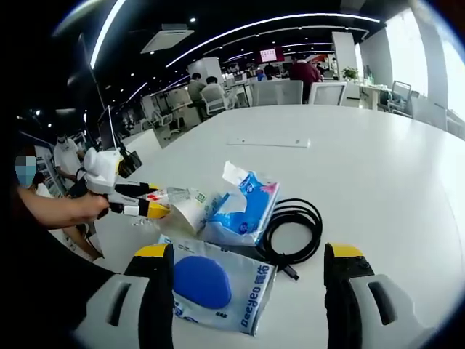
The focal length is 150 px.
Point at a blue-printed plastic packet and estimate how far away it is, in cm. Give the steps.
Location: (240, 221)
Edge pixels: (220, 202), (268, 218)
Apparent size = √((268 − 220)² + (218 − 202)²) = 51 px
Real size ≈ 8.0 cm
Depth = focal length × real size ÷ apparent size = 150 × 8.0 ÷ 51 = 23.5 cm
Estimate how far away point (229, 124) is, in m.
0.814
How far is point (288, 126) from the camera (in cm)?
60.4
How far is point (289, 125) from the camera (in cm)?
61.7
